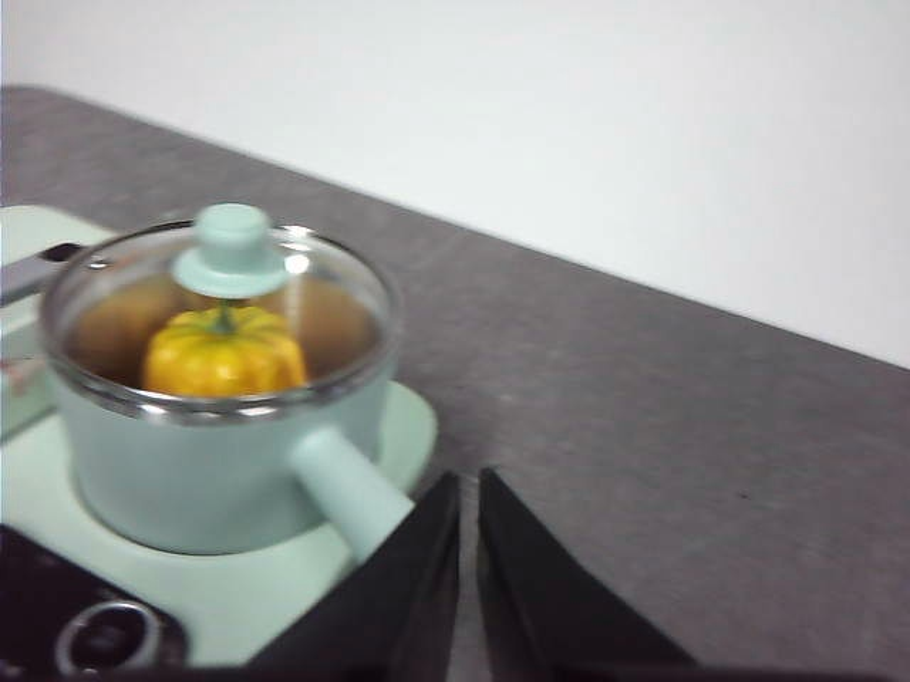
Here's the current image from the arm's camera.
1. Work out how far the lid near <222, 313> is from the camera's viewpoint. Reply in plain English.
Its depth is about 34.7cm.
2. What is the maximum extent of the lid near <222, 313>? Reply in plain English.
That's around 15.3cm.
